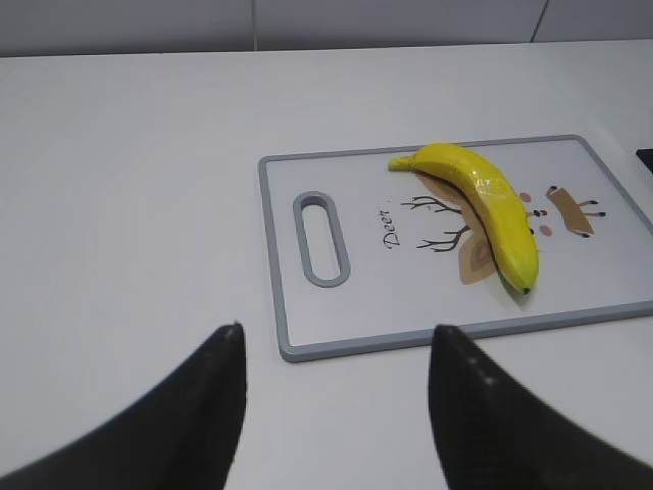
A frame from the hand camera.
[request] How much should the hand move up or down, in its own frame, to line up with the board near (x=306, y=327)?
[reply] Down 13.5 centimeters
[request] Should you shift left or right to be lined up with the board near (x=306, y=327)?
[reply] Left
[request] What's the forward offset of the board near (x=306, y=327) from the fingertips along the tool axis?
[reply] 23.8 centimeters
